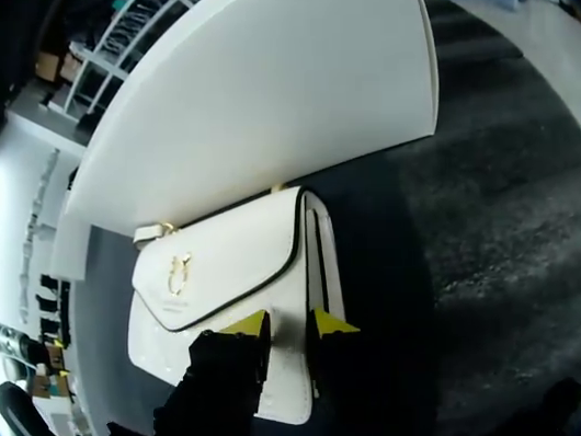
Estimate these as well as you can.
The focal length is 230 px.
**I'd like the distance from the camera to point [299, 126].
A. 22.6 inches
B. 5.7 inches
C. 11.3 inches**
B. 5.7 inches

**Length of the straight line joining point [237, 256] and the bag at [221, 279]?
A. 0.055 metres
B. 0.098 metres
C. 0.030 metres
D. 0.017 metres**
D. 0.017 metres

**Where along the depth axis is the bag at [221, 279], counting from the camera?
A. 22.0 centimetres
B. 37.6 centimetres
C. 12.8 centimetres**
C. 12.8 centimetres

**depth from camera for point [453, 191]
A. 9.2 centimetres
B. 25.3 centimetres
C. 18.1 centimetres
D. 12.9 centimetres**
D. 12.9 centimetres

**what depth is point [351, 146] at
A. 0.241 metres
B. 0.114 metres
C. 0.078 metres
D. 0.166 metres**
D. 0.166 metres

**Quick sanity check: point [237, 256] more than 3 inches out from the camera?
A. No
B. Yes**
B. Yes

